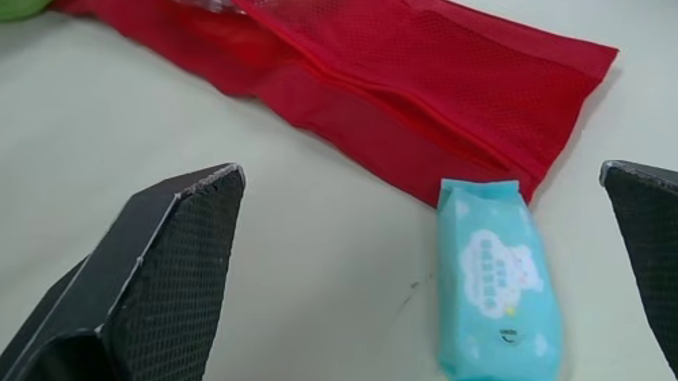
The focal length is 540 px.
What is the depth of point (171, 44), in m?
0.359
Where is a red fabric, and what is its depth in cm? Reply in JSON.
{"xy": [429, 90], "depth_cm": 32.5}
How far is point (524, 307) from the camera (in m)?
0.203
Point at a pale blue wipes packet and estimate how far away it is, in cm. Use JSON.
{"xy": [502, 328], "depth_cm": 19.9}
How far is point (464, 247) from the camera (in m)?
0.223
